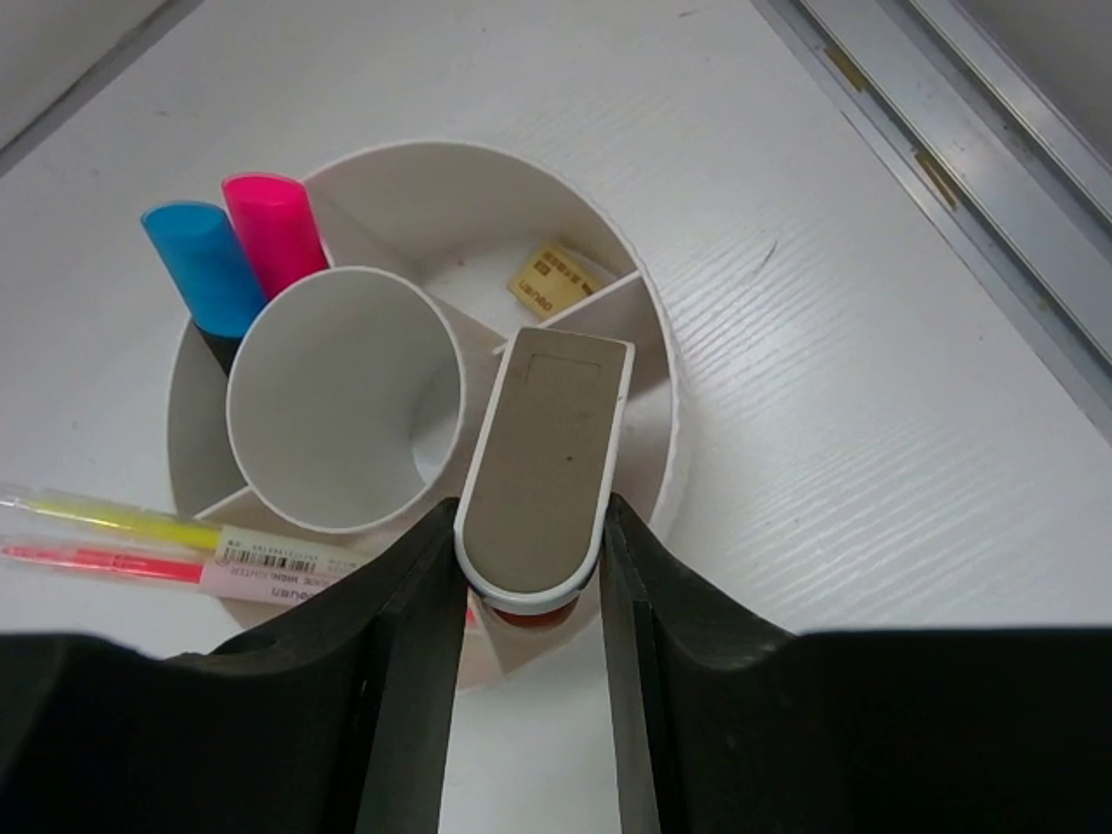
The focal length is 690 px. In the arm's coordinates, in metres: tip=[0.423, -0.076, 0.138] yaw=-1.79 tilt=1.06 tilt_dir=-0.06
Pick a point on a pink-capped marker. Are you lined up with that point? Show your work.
Pink-capped marker: pixel (268, 204)
Spot straight below the gripper: (535, 510)
Gap right in the image ≈ -0.068 m
Gap up in the image ≈ 0.078 m
Image right, in the arm's axes = (cos(yaw), sin(yaw)) = (cos(-1.79), sin(-1.79)) = (-0.217, -0.976)
Image up, in the arm's axes = (-sin(yaw), cos(yaw)) = (0.976, -0.217)
Move = gap right × image right + gap up × image up = -0.068 × (-0.217, -0.976) + 0.078 × (0.976, -0.217) = (0.091, 0.049) m
Goal = tip + move = (0.423, -0.076) + (0.091, 0.049) = (0.514, -0.027) m
Distance to move = √(0.091² + 0.049²) = 0.103 m
Lined up (within 0.02 m)? 0.103 ≥ 0.02, so no
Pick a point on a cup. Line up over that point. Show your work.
Cup: pixel (360, 383)
Spot straight below the gripper: (535, 510)
Gap right in the image ≈ -0.062 m
Gap up in the image ≈ 0.039 m
Image right, in the arm's axes = (cos(yaw), sin(yaw)) = (cos(-1.79), sin(-1.79)) = (-0.217, -0.976)
Image up, in the arm's axes = (-sin(yaw), cos(yaw)) = (0.976, -0.217)
Move = gap right × image right + gap up × image up = -0.062 × (-0.217, -0.976) + 0.039 × (0.976, -0.217) = (0.052, 0.052) m
Goal = tip + move = (0.423, -0.076) + (0.052, 0.052) = (0.475, -0.024) m
Distance to move = √(0.052² + 0.052²) = 0.074 m
Lined up before moving (within 0.02 m)? 0.074 ≥ 0.02, so no
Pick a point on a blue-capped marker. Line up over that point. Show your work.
Blue-capped marker: pixel (195, 242)
Spot straight below the gripper: (535, 510)
Gap right in the image ≈ -0.082 m
Gap up in the image ≈ 0.067 m
Image right, in the arm's axes = (cos(yaw), sin(yaw)) = (cos(-1.79), sin(-1.79)) = (-0.217, -0.976)
Image up, in the arm's axes = (-sin(yaw), cos(yaw)) = (0.976, -0.217)
Move = gap right × image right + gap up × image up = -0.082 × (-0.217, -0.976) + 0.067 × (0.976, -0.217) = (0.083, 0.065) m
Goal = tip + move = (0.423, -0.076) + (0.083, 0.065) = (0.506, -0.011) m
Distance to move = √(0.083² + 0.065²) = 0.105 m
Lined up before moving (within 0.02 m)? 0.105 ≥ 0.02, so no
